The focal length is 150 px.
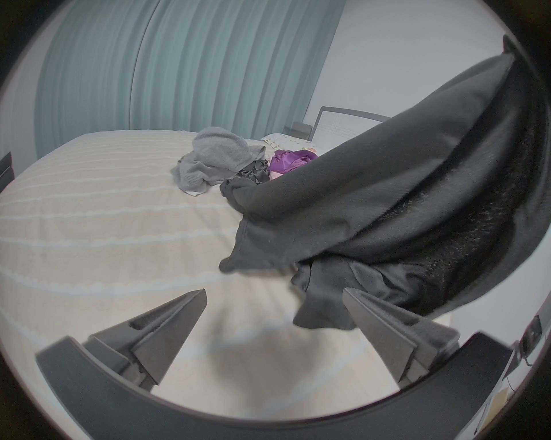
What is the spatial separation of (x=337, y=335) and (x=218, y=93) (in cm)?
162.1

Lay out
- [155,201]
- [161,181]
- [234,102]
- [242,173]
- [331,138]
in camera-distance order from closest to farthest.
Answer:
[155,201]
[161,181]
[242,173]
[331,138]
[234,102]

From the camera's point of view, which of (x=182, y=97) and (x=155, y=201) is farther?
(x=182, y=97)

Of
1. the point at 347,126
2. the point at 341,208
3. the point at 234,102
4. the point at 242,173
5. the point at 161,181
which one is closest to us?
the point at 341,208

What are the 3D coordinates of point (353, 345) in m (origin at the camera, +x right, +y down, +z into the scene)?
(0.097, 0.155, 0.135)

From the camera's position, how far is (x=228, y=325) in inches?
5.12

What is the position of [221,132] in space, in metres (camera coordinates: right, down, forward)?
(-0.143, -0.236, 0.351)

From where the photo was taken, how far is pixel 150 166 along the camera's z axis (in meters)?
0.338

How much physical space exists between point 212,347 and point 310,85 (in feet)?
6.251

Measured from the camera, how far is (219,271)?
0.178 meters

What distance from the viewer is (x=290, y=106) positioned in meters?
1.321

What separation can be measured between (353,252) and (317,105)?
1.588 metres

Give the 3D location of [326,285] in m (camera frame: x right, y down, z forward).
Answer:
(0.054, 0.069, 0.142)

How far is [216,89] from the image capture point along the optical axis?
97.6cm

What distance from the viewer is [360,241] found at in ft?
0.464

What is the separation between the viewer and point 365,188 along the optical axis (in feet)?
0.406

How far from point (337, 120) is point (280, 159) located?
0.918m

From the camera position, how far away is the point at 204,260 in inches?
7.22

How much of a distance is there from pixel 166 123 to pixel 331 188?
5.184 feet

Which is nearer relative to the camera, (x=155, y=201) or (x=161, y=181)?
(x=155, y=201)

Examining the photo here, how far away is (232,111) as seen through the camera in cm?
115.2

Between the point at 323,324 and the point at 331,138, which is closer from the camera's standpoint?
the point at 323,324

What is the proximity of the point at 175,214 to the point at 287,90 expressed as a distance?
1.626 metres
